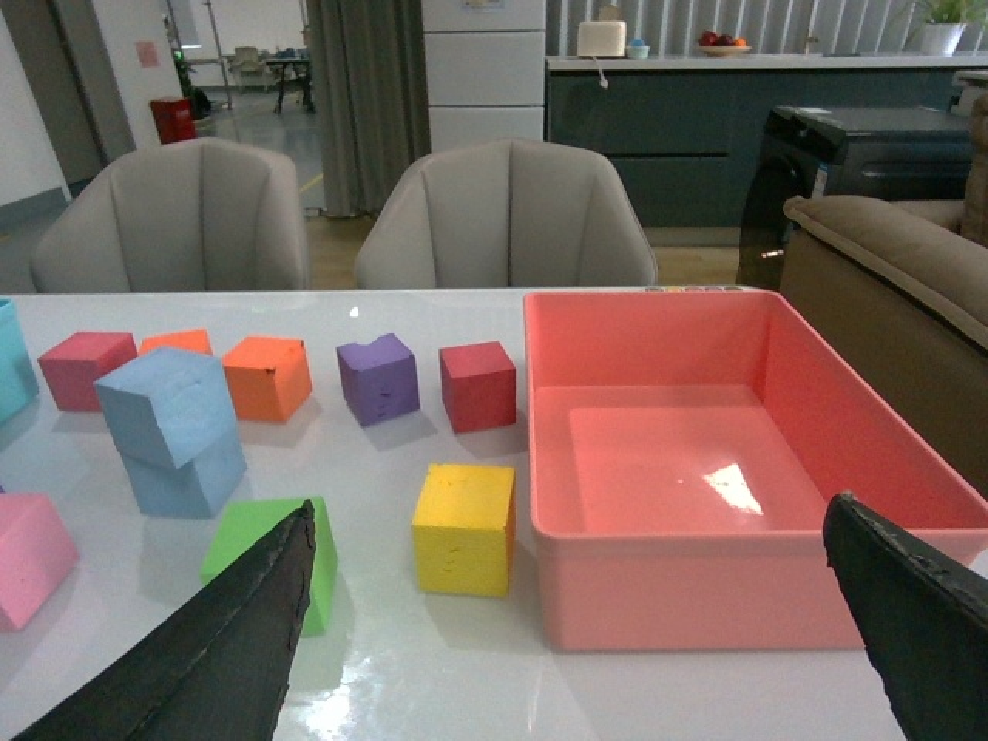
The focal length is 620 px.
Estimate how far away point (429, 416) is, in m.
0.60
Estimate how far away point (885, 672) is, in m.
0.09
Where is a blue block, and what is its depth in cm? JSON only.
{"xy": [165, 405], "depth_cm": 41.8}
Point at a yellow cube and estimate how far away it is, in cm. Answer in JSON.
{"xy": [465, 513], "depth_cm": 38.8}
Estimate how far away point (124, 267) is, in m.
1.08
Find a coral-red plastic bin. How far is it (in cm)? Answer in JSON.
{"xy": [698, 423], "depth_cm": 57.7}
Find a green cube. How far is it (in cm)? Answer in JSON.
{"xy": [244, 521], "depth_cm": 38.1}
